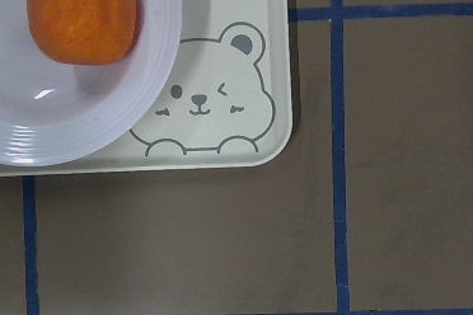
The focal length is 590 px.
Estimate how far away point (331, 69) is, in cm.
45.9
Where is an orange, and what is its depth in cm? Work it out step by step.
Pixel: (80, 1)
Edges: (28, 11), (136, 11)
Span in pixels = 136 - 28 = 108 px
Physical span ≈ 7.2 cm
Distance from the camera = focal length * physical span / span in pixels = 590 * 7.2 / 108 = 39.3 cm
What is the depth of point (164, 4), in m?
0.43
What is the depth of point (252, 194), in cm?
46.2
